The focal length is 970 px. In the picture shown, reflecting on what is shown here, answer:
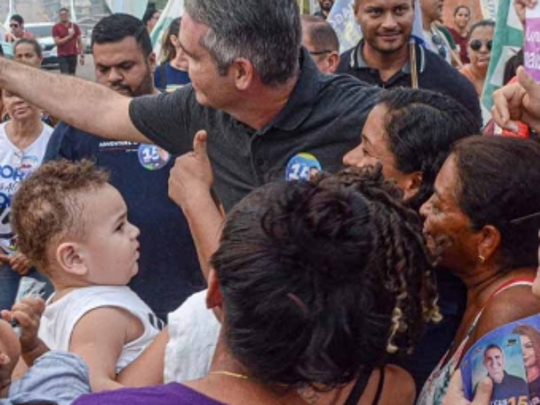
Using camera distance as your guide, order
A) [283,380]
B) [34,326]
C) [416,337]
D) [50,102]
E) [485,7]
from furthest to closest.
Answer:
[485,7] → [50,102] → [34,326] → [416,337] → [283,380]

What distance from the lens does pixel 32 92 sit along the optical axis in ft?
11.5

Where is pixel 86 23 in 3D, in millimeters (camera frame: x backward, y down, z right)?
(-56501, -10381, -10611)

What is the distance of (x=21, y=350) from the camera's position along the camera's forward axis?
2351mm

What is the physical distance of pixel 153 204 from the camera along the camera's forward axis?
13.0 ft

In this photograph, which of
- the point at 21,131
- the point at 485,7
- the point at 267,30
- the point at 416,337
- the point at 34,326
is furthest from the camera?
the point at 485,7

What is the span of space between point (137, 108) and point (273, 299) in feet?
6.82

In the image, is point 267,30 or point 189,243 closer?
point 267,30

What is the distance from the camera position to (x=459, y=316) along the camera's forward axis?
7.60ft

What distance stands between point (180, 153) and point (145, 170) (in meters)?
0.65

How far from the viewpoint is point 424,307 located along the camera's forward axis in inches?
73.6

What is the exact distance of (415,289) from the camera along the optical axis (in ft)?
5.93

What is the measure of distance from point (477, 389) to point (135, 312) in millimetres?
971

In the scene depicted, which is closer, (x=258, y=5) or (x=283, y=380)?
(x=283, y=380)

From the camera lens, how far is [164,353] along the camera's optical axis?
2087mm

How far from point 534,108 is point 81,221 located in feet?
4.10

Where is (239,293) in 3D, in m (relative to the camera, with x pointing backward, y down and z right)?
(-1.43, 0.13, -0.05)

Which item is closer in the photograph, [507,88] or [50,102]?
[507,88]

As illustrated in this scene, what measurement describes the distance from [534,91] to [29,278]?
275cm

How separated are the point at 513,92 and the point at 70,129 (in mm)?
2202

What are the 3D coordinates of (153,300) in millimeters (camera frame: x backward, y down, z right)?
(-3899, 396, -469)

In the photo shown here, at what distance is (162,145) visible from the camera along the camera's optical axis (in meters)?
3.38

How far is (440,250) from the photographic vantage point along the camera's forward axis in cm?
212
